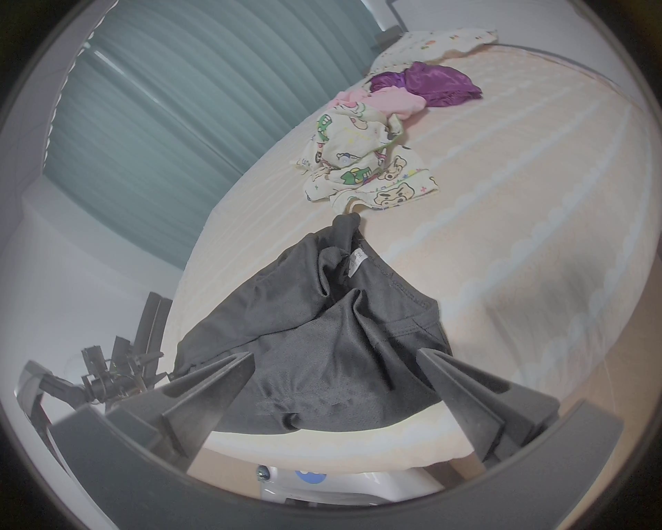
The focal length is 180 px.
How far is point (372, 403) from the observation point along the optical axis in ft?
0.36

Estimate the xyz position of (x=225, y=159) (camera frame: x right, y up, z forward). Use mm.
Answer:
(-926, 928, 1290)

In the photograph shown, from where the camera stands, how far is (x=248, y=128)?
115.7 centimetres

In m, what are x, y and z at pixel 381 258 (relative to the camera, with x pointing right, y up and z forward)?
(0.053, 0.007, 0.182)

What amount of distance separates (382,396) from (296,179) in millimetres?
467

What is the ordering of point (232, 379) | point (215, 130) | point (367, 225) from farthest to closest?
1. point (215, 130)
2. point (367, 225)
3. point (232, 379)

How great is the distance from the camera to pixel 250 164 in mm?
1390

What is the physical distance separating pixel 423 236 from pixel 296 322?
0.505 feet

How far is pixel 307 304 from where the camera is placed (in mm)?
171

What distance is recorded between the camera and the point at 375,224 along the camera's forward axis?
0.21 meters

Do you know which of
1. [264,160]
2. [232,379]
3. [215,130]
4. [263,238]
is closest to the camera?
[232,379]

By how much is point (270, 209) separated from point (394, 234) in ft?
1.12

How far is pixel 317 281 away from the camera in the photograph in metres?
0.17

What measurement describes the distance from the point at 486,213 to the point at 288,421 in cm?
27.5

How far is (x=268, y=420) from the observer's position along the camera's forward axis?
0.14 m

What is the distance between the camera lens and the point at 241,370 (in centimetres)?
7.5

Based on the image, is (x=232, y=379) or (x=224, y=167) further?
(x=224, y=167)

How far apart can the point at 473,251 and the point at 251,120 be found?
5.544ft

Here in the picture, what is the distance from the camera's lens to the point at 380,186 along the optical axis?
23.2 cm

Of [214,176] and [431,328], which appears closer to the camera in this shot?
[431,328]

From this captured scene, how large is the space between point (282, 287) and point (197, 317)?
0.41 metres

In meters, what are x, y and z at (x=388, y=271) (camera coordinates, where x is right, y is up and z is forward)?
(0.056, -0.006, 0.169)

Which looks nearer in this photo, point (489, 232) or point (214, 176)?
point (489, 232)
